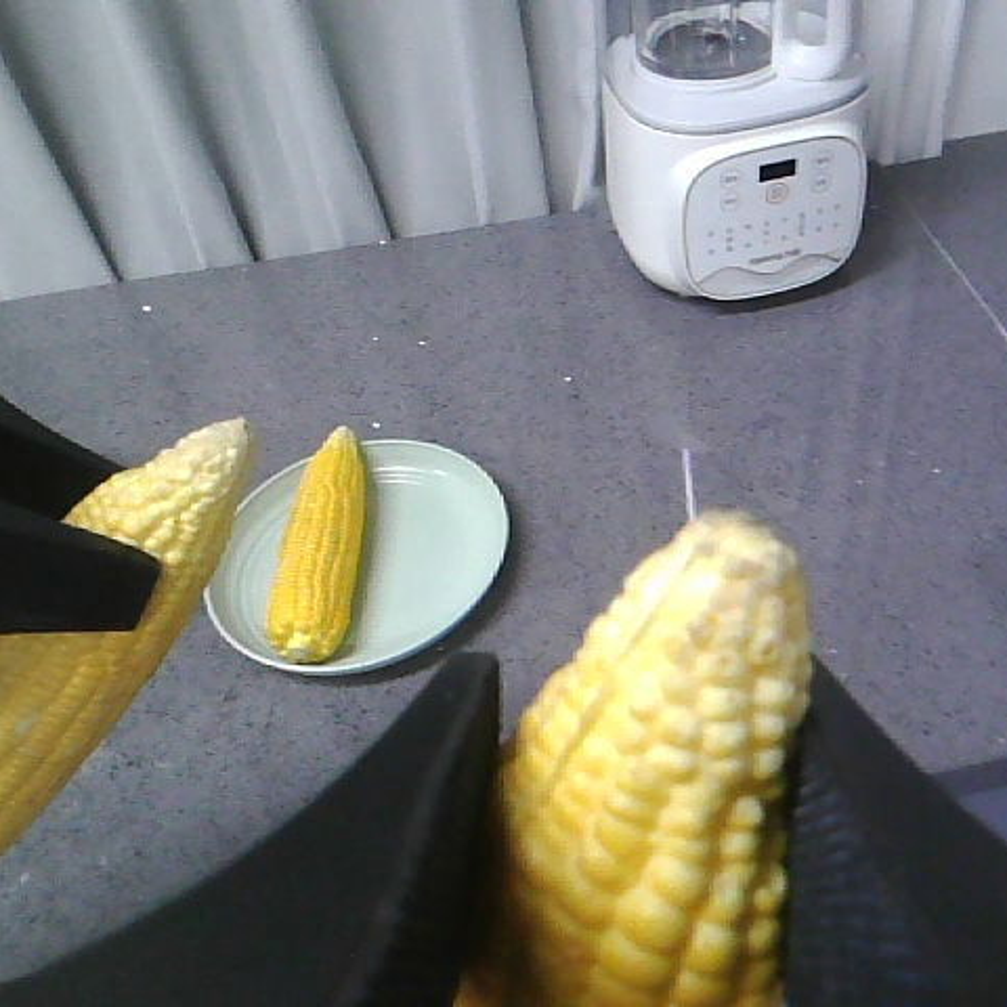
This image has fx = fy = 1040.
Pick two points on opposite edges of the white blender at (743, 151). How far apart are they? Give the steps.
Real span ≈ 21.3 cm
Opposite edges: (605, 151), (867, 151)
Span in the image = 867 − 605 = 262 px
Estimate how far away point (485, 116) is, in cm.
90.9
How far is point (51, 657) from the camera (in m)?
0.274
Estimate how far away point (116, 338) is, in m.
0.907
